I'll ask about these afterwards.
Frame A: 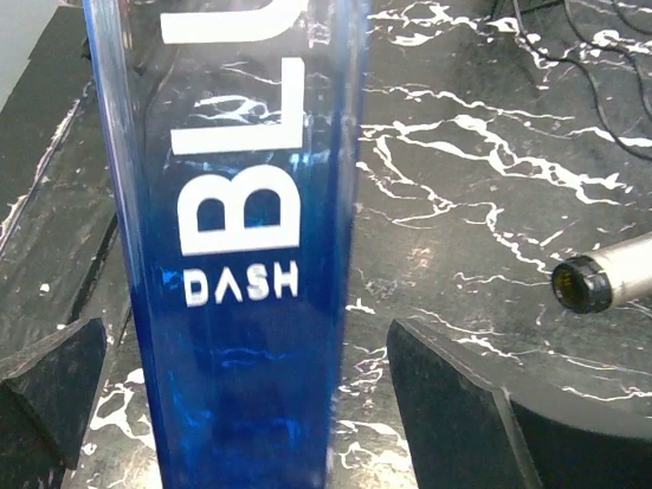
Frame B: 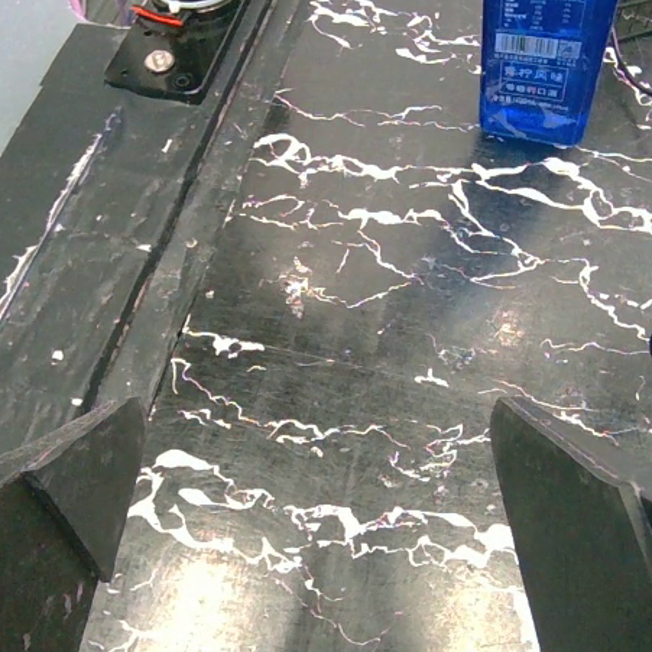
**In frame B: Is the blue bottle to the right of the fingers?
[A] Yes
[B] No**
[A] Yes

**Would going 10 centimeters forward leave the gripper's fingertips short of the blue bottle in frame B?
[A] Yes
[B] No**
[A] Yes

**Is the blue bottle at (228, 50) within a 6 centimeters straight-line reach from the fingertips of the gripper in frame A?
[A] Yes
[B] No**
[B] No

